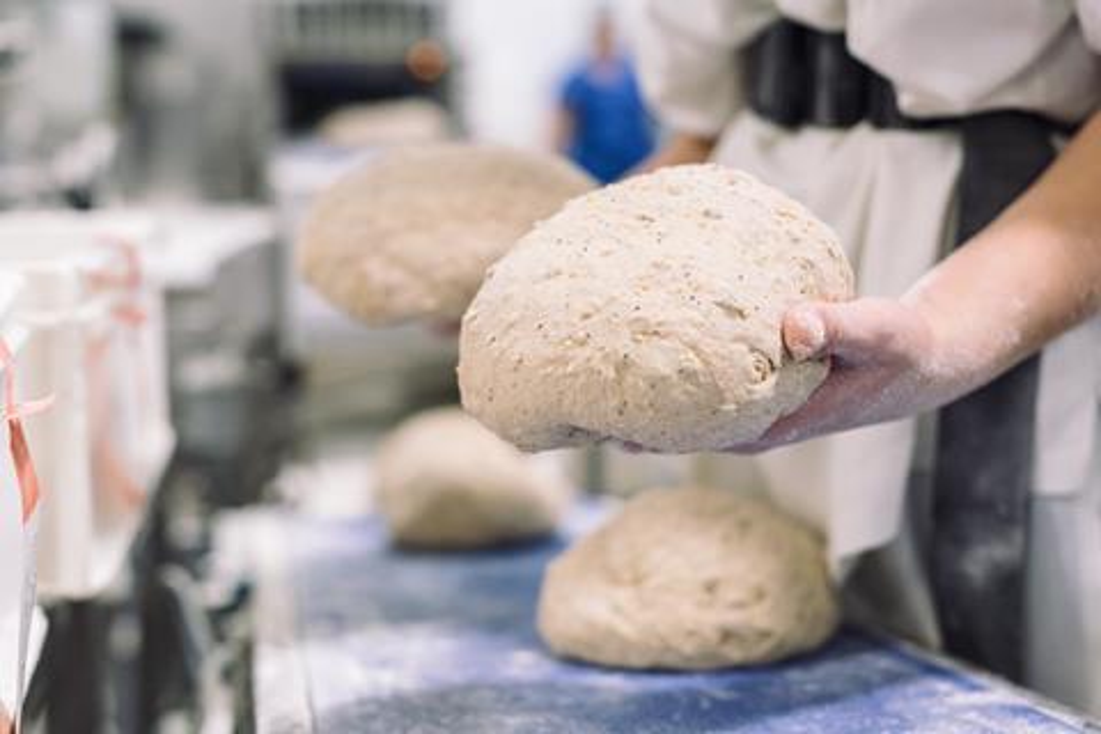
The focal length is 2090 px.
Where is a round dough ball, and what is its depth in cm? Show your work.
Pixel: (652, 317)
Endpoints: (459, 381), (840, 248)
Size in the image = √((840 - 459)² + (381 - 248)²) = 404 px
Real size ≈ 23.0 cm
Distance = focal length × real size / size in the image = 2090 × 23.0 / 404 = 119.0 cm
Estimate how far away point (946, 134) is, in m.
1.438
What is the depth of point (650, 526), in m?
1.516
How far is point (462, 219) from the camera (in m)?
1.519
